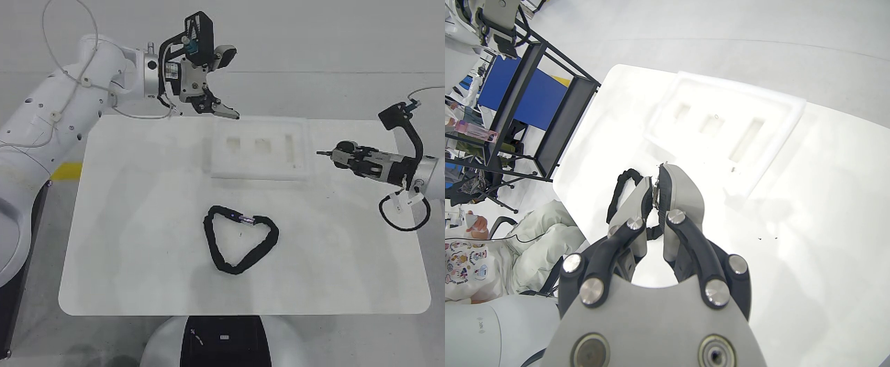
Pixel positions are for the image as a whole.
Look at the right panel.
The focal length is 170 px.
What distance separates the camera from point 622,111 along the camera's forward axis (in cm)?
57.4

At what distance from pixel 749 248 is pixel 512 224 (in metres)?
1.289

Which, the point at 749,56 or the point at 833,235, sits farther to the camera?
the point at 749,56

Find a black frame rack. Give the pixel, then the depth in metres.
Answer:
[549,103], 1.900 metres

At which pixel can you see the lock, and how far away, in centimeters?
(618, 193), 48.9 centimeters

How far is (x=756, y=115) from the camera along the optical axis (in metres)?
0.323

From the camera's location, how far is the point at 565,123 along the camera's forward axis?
1183 millimetres

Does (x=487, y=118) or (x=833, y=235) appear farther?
(x=487, y=118)

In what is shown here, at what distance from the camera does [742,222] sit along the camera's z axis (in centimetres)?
32.7

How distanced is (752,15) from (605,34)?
1691mm

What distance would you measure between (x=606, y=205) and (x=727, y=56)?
1.208 metres

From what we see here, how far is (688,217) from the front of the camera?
0.094 m

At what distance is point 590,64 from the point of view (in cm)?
193.8

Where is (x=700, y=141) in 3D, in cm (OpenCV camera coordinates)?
(8.9, -8.3, 37.5)

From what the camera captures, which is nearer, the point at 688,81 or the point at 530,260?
the point at 688,81

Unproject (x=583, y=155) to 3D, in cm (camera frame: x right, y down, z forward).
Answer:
(-30.7, -8.5, 64.9)

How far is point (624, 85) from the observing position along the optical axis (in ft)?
1.965

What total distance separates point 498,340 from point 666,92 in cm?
71.1

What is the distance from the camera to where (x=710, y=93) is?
0.378 meters

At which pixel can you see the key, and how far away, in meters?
(654, 195), 0.119 meters
